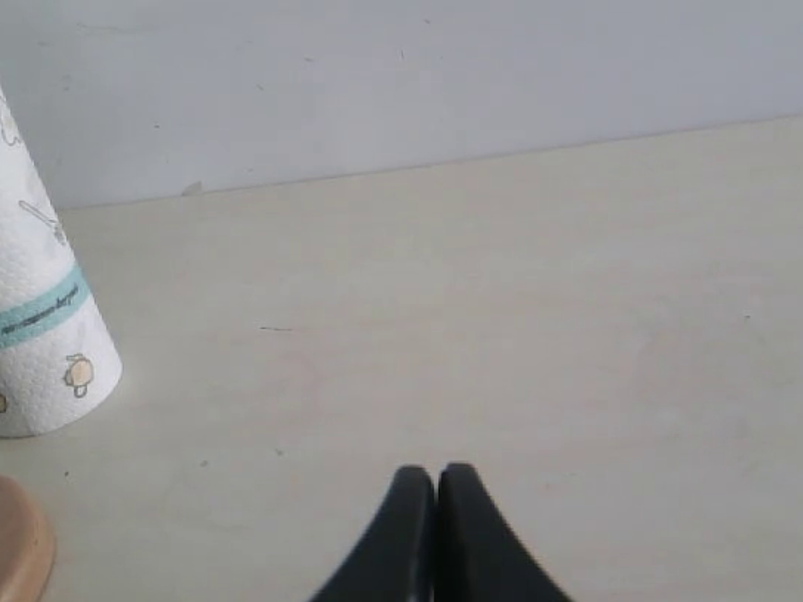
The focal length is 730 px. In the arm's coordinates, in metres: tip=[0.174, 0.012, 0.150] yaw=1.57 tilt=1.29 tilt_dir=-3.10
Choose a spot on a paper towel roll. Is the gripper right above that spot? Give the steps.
Paper towel roll: pixel (45, 357)
Spot straight below the gripper: below the picture
Offset right in the picture ≈ -0.232 m
Offset up in the picture ≈ 0.233 m
Picture right, in the arm's axes = (cos(yaw), sin(yaw)) = (cos(1.57), sin(1.57)) = (0.001, 1.000)
Picture up, in the arm's axes = (-sin(yaw), cos(yaw)) = (-1.000, 0.001)
Move = offset right · picture right + offset up · picture up = -0.232 · (0.001, 1.000) + 0.233 · (-1.000, 0.001) = (-0.233, -0.232) m
New position = tip + move = (0.174, 0.012) + (-0.233, -0.232) = (-0.059, -0.220) m
Length of the move = √((-0.233)² + (-0.232)²) = 0.329 m
Lined up (within 0.02 m)? 0.329 ≥ 0.02, so no
